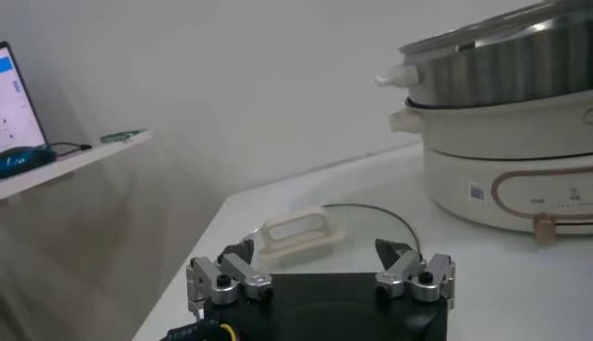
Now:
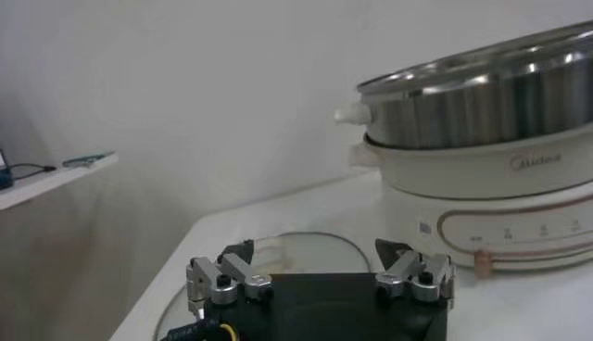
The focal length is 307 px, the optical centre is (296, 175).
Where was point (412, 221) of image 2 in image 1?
[462, 187]
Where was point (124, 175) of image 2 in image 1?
[156, 152]
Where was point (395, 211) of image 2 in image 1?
[440, 178]
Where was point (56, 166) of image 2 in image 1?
[92, 144]
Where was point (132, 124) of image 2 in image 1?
[162, 101]
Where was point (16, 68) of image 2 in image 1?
[52, 48]
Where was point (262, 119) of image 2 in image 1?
[292, 93]
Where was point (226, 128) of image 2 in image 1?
[256, 103]
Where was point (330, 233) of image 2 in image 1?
[366, 204]
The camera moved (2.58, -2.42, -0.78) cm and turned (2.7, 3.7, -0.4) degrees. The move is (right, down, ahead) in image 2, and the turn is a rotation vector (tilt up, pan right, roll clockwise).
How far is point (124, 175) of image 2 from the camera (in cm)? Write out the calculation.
In image 1: (156, 152)
Lens distortion: small
With the camera's turn undone = (156, 152) rotated by (-2.7, -3.7, 0.4) degrees = (132, 165)
Parallax in y = 165 - 175 = -10 px
Pixels from centre = 165 - 175 = -10 px
Depth = (focal length * move down - pixels from centre * move ahead) / parallax = (307 * (-2.42) - (-10) * (-0.78)) / (-10) = (-742.94 - 7.8) / (-10) = -750.74 / (-10) = 75.1 cm
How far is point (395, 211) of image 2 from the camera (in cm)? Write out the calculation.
In image 1: (440, 178)
Lens distortion: small
With the camera's turn undone = (440, 178) rotated by (-2.7, -3.7, 0.4) degrees = (417, 193)
Parallax in x = 417 - 395 = 22 px
Pixels from centre = 417 - 296 = 121 px
Depth = (focal length * move right - pixels from centre * move ahead) / parallax = (307 * 2.58 - 121 * (-0.78)) / 22 = (792.06 - (-94.38)) / 22 = 886.44 / 22 = 40.3 cm
